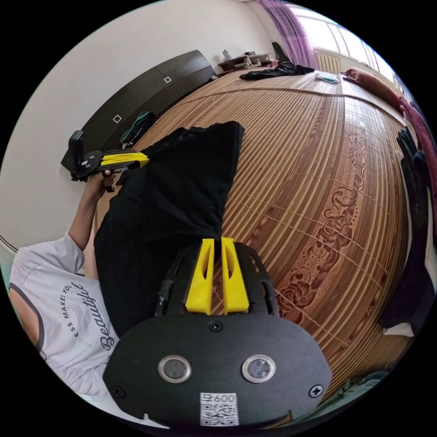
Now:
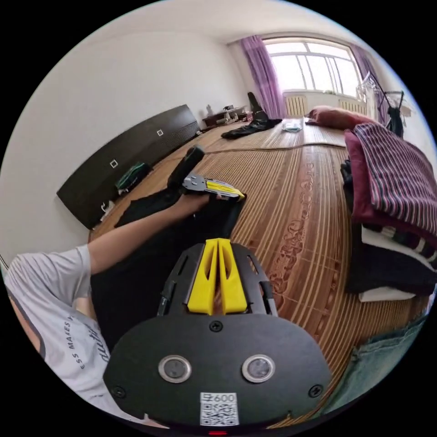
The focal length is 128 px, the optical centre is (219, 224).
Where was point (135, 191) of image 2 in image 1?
[140, 142]
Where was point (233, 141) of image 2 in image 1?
[254, 81]
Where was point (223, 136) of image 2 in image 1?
[242, 77]
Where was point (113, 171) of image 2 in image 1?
[118, 125]
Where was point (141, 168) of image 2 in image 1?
[145, 117]
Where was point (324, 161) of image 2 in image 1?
[374, 121]
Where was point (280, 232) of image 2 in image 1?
[318, 204]
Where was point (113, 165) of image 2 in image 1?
[116, 120]
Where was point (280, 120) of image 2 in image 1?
[312, 69]
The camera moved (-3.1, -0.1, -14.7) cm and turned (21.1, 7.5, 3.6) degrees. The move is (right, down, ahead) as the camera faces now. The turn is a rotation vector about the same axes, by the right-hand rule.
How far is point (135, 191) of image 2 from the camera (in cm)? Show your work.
Match in image 1: (140, 142)
Lens distortion: too large to triangulate
Depth by eye ≈ 119.7 cm
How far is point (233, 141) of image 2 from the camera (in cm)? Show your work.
Match in image 1: (254, 81)
Lens distortion: too large to triangulate
Depth by eye ≈ 109.1 cm
